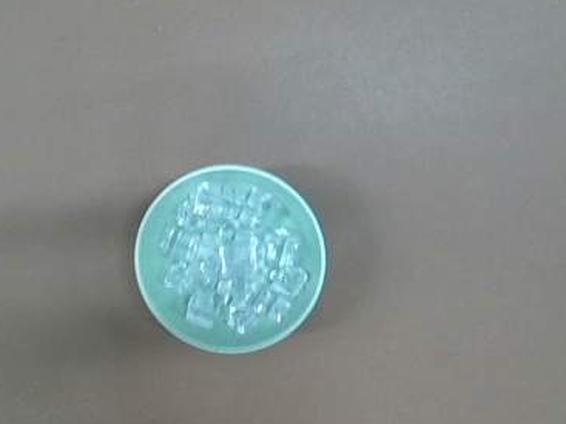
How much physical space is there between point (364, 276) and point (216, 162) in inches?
5.79

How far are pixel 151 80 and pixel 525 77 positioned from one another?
28.2cm

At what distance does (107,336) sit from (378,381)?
0.225 metres

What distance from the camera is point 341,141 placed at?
0.461m

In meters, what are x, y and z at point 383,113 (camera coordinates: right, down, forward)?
(0.076, -0.075, 0.458)

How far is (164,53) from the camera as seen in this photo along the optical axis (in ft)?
1.487

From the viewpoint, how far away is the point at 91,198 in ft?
1.534

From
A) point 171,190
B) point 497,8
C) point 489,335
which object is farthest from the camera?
point 489,335

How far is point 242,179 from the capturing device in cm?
43.5

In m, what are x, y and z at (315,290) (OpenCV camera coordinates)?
(0.023, 0.056, 0.426)

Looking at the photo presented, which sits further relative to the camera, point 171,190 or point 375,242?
point 375,242

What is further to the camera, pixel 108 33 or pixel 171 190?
pixel 108 33

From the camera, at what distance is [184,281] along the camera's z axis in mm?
448

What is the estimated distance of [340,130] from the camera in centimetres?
46.0

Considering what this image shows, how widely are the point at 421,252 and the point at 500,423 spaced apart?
6.37 inches

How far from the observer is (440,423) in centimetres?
48.9

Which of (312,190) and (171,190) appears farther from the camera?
(312,190)

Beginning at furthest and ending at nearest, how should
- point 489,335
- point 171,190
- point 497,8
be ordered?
point 489,335 > point 497,8 > point 171,190

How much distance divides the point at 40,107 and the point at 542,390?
460 millimetres

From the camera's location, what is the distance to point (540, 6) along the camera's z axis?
0.447 m

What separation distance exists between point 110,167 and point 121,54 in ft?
0.281

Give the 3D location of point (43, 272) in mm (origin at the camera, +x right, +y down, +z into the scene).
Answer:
(-192, 48, 475)

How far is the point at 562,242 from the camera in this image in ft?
1.539
